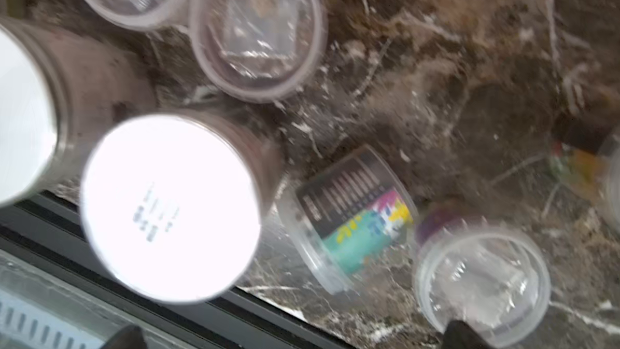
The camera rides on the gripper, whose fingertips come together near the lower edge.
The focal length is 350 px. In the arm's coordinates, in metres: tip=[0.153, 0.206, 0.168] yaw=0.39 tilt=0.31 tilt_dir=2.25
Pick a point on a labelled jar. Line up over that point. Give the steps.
Labelled jar: pixel (349, 213)
Where the gripper would land: (312, 206)
Gap right in the picture ≈ 0.021 m
Gap up in the picture ≈ -0.002 m
Picture right, in the arm's axes = (cos(yaw), sin(yaw)) = (cos(0.39), sin(0.39)) = (0.925, 0.380)
Picture up, in the arm's axes = (-sin(yaw), cos(yaw)) = (-0.380, 0.925)
Move = gap right × picture right + gap up × picture up = 0.021 × (0.925, 0.380) + (-0.002) × (-0.380, 0.925) = (0.020, 0.006) m
Goal = tip + move = (0.153, 0.206) + (0.020, 0.006) = (0.173, 0.212) m
Length of the move = √(0.020² + 0.006²) = 0.021 m
Lined up before the move (within 0.02 m)? 0.021 ≥ 0.02, so no
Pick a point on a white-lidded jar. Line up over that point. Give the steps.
White-lidded jar: pixel (0, 96)
Where the gripper would land: (312, 206)
Gap right in the picture ≈ -0.134 m
Gap up in the picture ≈ 0.058 m
Picture right, in the arm's axes = (cos(yaw), sin(yaw)) = (cos(0.39), sin(0.39)) = (0.925, 0.380)
Picture up, in the arm's axes = (-sin(yaw), cos(yaw)) = (-0.380, 0.925)
Move = gap right × picture right + gap up × picture up = -0.134 × (0.925, 0.380) + 0.058 × (-0.380, 0.925) = (-0.146, 0.003) m
Goal = tip + move = (0.153, 0.206) + (-0.146, 0.003) = (0.007, 0.209) m
Length of the move = √((-0.146)² + 0.003²) = 0.146 m
Lined up before the move (within 0.02 m)? 0.146 ≥ 0.02, so no
